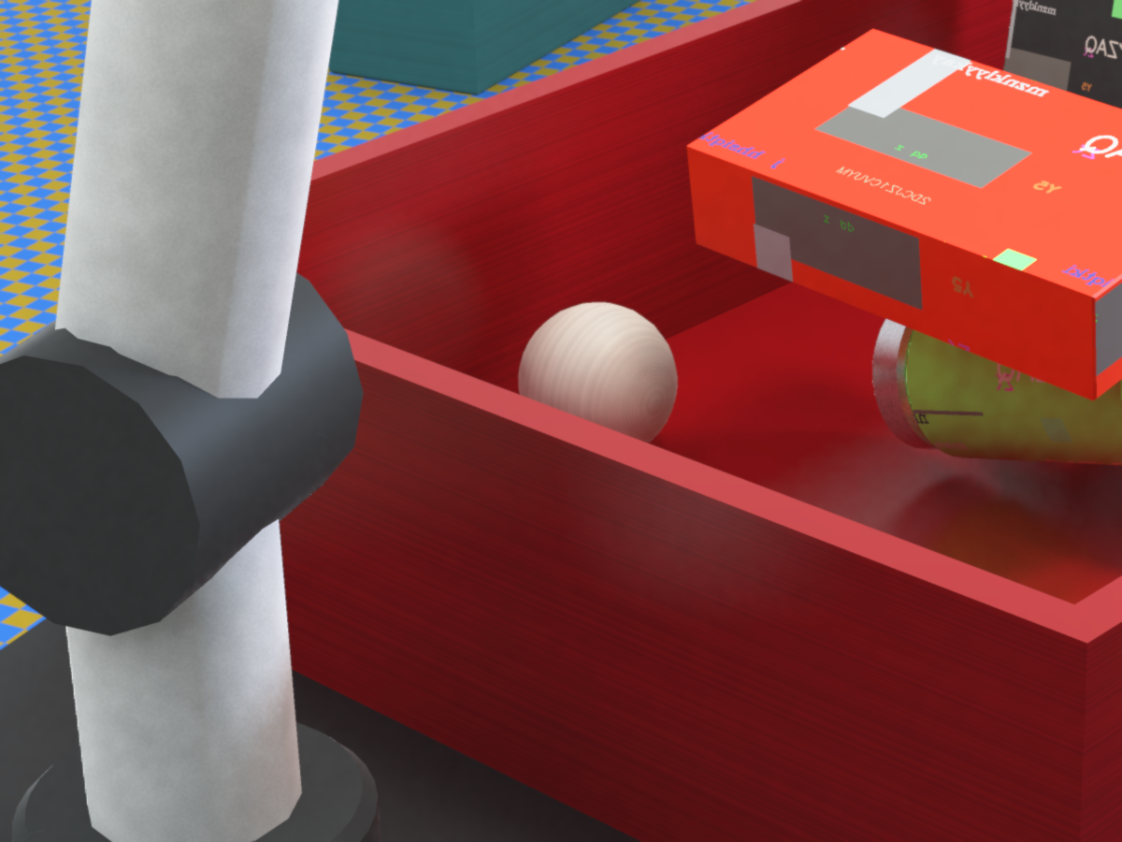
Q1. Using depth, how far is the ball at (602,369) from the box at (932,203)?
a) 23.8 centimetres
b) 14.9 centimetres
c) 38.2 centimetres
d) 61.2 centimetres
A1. b)

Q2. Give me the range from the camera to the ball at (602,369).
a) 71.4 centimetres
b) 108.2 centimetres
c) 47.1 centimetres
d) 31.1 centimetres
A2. b)

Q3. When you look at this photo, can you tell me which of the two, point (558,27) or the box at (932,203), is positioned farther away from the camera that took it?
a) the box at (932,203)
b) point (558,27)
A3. b)

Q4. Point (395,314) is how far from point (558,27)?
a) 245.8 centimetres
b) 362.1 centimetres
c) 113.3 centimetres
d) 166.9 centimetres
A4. a)

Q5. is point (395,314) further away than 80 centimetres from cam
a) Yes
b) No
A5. a)

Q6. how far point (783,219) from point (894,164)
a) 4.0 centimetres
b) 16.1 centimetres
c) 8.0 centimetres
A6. a)

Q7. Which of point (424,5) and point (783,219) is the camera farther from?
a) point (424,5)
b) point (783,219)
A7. a)

